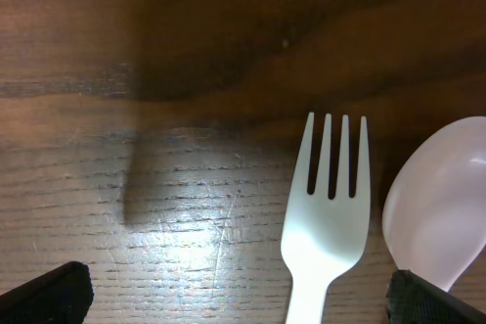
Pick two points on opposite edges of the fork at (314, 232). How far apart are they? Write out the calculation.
Physical size ≈ 2.5 cm
Opposite edges: (284, 229), (365, 239)
Size in the image = √((365 − 284)² + (239 − 229)²) = 82 px
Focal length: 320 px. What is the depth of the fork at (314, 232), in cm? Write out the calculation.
Distance from the camera = focal length × physical size / size in the image = 320 × 2.5 / 82 = 9.8 cm
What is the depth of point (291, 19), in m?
0.087
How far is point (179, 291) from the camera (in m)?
0.122
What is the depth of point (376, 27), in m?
0.087
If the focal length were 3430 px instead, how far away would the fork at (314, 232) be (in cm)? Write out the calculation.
Distance from the camera = focal length × physical size / size in the image = 3430 × 2.5 / 82 = 104.6 cm
